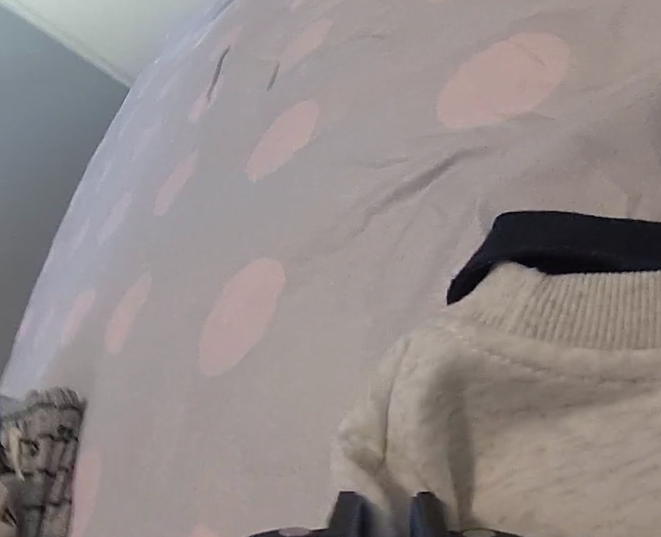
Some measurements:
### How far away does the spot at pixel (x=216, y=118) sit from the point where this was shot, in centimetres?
56.3

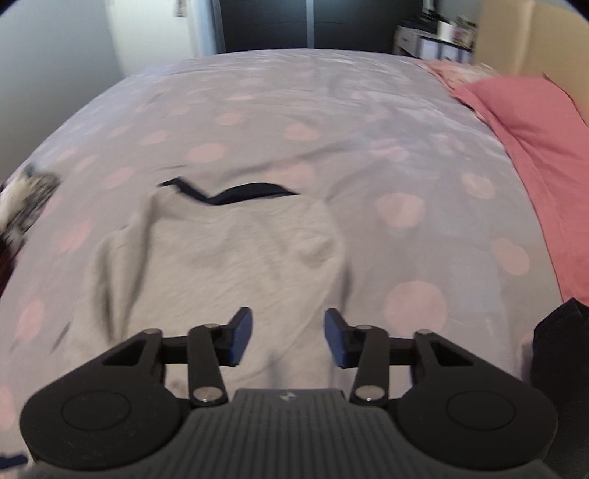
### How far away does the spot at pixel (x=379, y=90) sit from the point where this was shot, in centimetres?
65.1

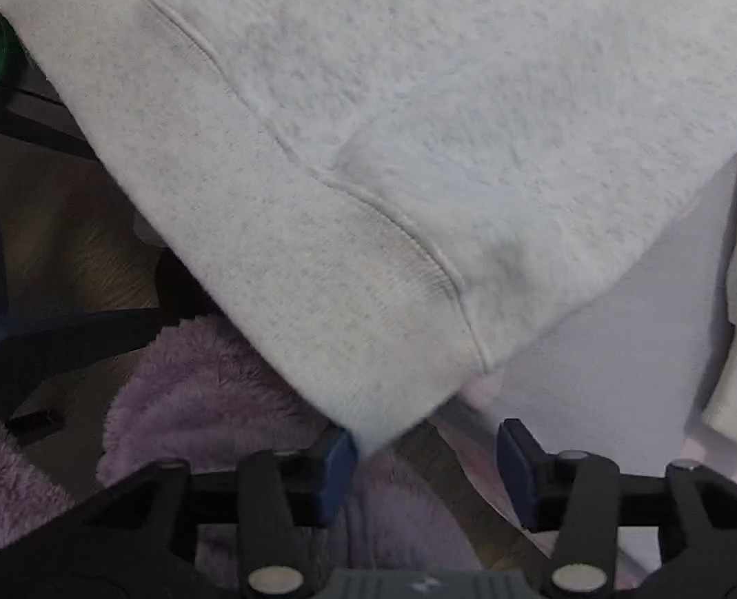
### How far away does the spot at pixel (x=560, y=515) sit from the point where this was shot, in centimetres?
8.8

